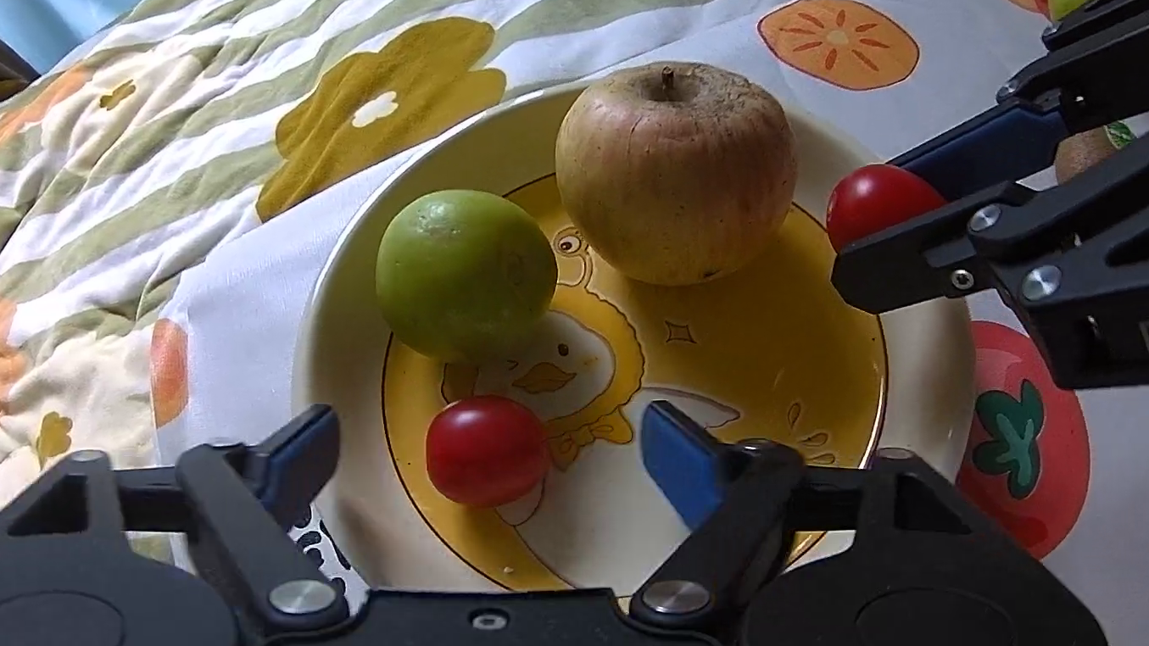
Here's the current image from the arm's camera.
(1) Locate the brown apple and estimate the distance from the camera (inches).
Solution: x=675, y=172, 6.2 inches
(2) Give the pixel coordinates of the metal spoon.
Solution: can't see any metal spoon
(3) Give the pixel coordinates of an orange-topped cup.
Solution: no orange-topped cup in this image
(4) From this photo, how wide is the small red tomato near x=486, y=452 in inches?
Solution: 1.3 inches
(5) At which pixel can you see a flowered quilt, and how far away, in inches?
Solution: x=162, y=125, 28.1 inches
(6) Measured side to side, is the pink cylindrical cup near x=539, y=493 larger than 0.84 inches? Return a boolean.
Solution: no pink cylindrical cup in this image
